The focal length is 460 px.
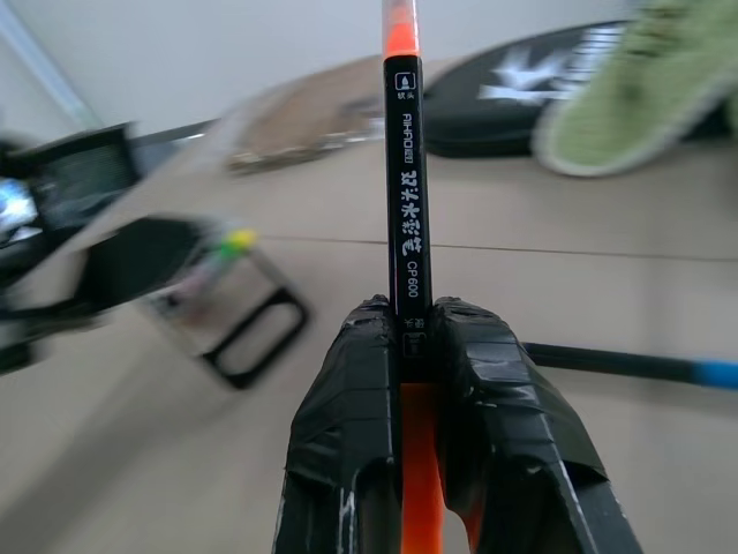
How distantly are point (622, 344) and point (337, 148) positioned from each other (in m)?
0.38

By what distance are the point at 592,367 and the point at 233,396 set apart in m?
0.21

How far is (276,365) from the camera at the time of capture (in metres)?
0.30

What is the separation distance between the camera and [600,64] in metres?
0.32

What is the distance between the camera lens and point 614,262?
0.27 meters

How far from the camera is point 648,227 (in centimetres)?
28.1

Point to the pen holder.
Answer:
(248, 335)

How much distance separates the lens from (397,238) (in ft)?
0.31

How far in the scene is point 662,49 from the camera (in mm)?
292

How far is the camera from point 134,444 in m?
0.30

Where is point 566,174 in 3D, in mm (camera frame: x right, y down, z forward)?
(156, -78, 347)

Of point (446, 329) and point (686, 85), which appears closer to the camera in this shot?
point (446, 329)

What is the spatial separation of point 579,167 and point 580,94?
54 millimetres

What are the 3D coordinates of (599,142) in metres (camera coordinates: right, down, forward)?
(0.171, -0.097, 0.326)

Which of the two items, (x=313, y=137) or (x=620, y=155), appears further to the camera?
(x=313, y=137)

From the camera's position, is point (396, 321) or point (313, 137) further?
point (313, 137)

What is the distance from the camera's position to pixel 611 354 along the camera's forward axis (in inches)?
8.80

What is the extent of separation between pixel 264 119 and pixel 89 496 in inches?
18.15
